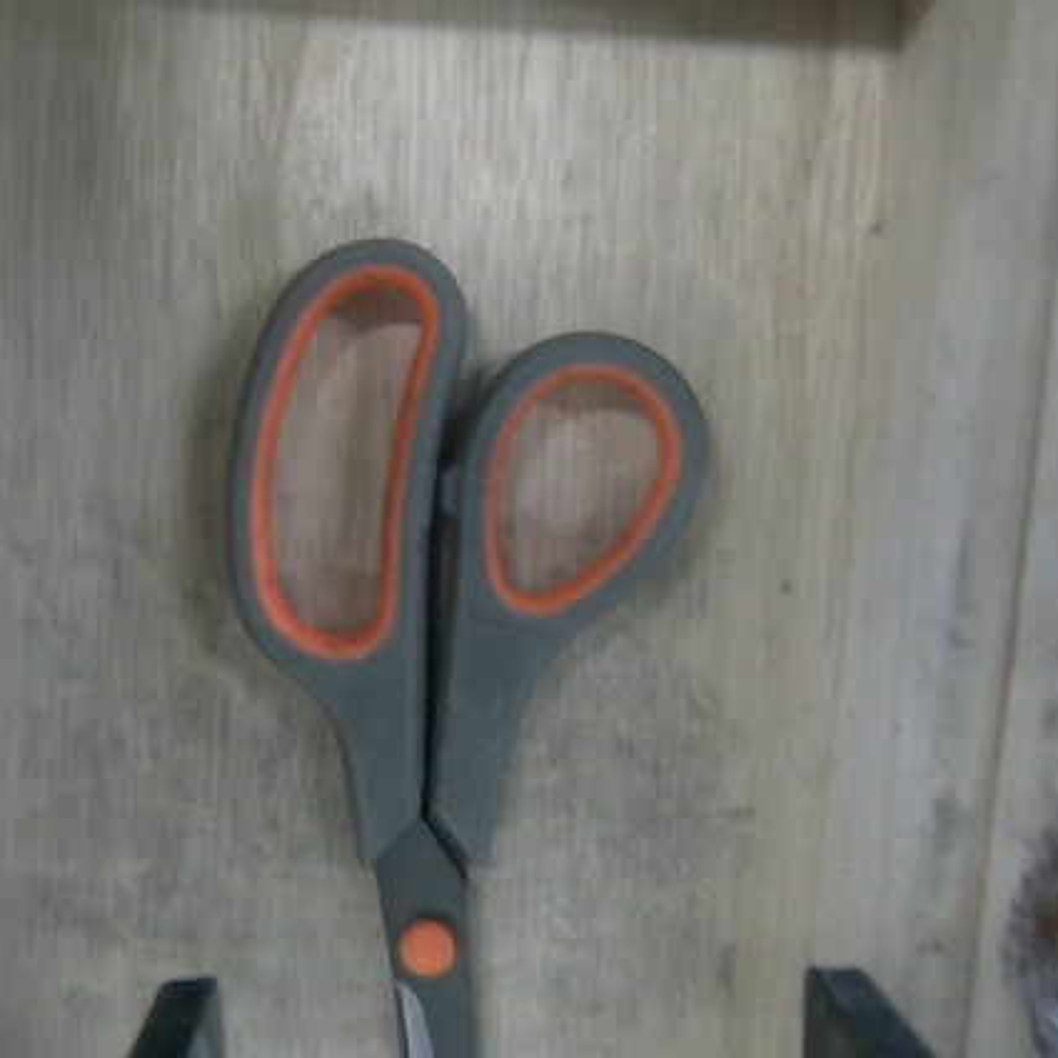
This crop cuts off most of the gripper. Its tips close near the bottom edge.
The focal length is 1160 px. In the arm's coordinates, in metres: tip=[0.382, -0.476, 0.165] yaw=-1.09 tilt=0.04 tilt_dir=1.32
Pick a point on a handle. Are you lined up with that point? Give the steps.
Handle: at (363, 672)
Spot straight below the gripper: (497, 898)
Offset right in the picture ~ -0.022 m
Offset up in the picture ~ 0.044 m
Picture right, in the arm's axes = (cos(yaw), sin(yaw)) = (cos(-1.09), sin(-1.09)) = (0.462, -0.887)
Picture up, in the arm's axes = (-sin(yaw), cos(yaw)) = (0.887, 0.462)
Move = offset right * picture right + offset up * picture up = -0.022 * (0.462, -0.887) + 0.044 * (0.887, 0.462) = (0.029, 0.040) m
New position = tip + move = (0.382, -0.476) + (0.029, 0.040) = (0.411, -0.436) m
Distance to move = sqrt(0.029**2 + 0.040**2) = 0.049 m
Lined up (within 0.02 m)? 0.049 >= 0.02, so no
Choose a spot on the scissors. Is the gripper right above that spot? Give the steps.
Scissors: at (425, 684)
Spot straight below the gripper: (497, 898)
Offset right in the picture ~ -0.011 m
Offset up in the picture ~ 0.041 m
Picture right, in the arm's axes = (cos(yaw), sin(yaw)) = (cos(-1.09), sin(-1.09)) = (0.462, -0.887)
Picture up, in the arm's axes = (-sin(yaw), cos(yaw)) = (0.887, 0.462)
Move = offset right * picture right + offset up * picture up = -0.011 * (0.462, -0.887) + 0.041 * (0.887, 0.462) = (0.031, 0.029) m
New position = tip + move = (0.382, -0.476) + (0.031, 0.029) = (0.413, -0.447) m
Distance to move = sqrt(0.031**2 + 0.029**2) = 0.042 m
Lined up (within 0.02 m)? 0.042 >= 0.02, so no
